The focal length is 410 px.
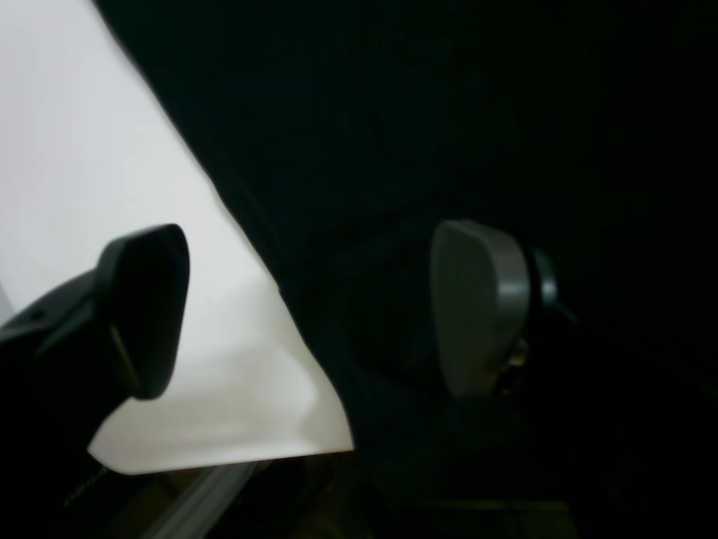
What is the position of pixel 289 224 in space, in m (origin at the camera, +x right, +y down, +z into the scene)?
(-0.037, -0.024, 0.214)

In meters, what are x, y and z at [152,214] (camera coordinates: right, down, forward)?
(-0.121, -0.032, 0.228)

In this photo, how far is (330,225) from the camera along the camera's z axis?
209mm

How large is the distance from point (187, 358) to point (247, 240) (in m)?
0.092

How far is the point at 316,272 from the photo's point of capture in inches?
8.54

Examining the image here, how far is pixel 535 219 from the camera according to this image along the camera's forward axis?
184 mm

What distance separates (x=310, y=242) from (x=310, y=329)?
0.048 m

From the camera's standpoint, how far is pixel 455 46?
0.177 metres

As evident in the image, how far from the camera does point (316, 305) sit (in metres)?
0.219

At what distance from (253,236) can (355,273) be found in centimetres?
6.0

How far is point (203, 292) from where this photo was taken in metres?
0.233

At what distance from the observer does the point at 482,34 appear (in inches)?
6.81

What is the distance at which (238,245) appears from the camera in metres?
0.222

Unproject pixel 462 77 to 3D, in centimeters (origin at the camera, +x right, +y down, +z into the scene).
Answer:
(4.4, -8.3, 18.0)

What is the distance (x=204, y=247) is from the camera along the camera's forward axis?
0.226 metres

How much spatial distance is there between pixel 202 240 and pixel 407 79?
13.6 centimetres
